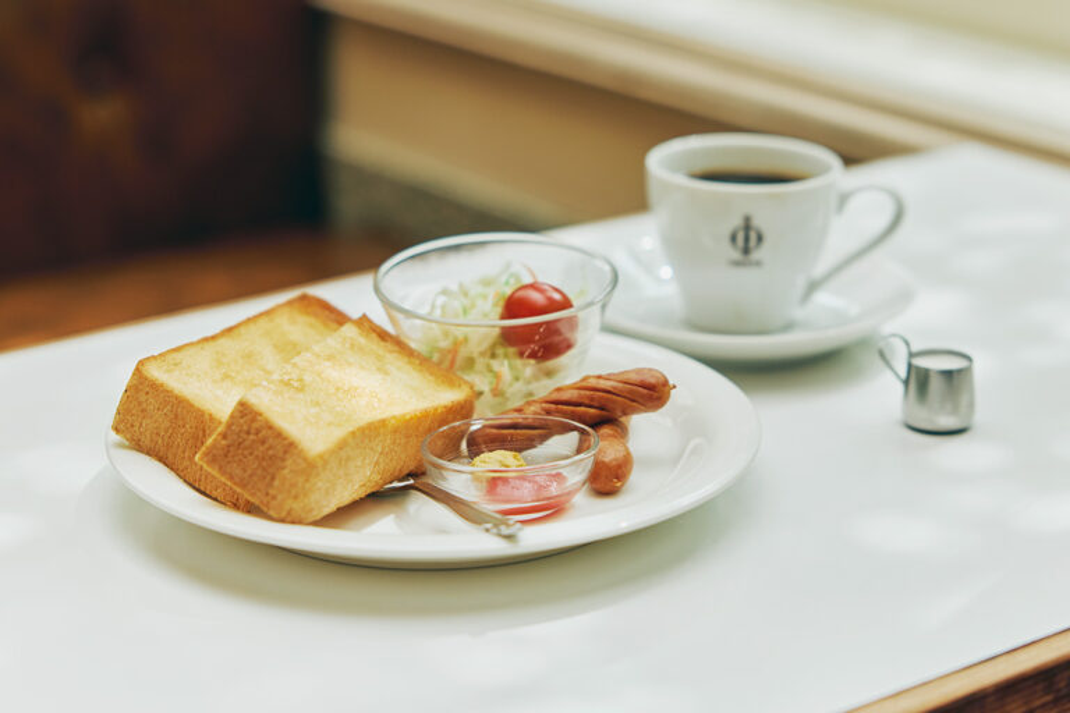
Input: Could you tell me the width of the grilled sausage located at x=577, y=408?
Output: 17 millimeters
Input: Could you tell me whether the white coffee cup would fit into a gap 180 millimeters wide?
A) No B) Yes
Output: B
Input: How much does the white plate located at x=442, y=541 measure along its longest side?
A) 233 millimeters B) 1068 millimeters C) 499 millimeters D) 109 millimeters
Output: A
Input: Ignore everything else; how wide is the small glass dish located at x=473, y=300?
A) 58 millimeters B) 101 millimeters
Output: B
Input: distance from camera to the white coffee cup?
A) 1538 millimeters B) 908 millimeters
Output: B
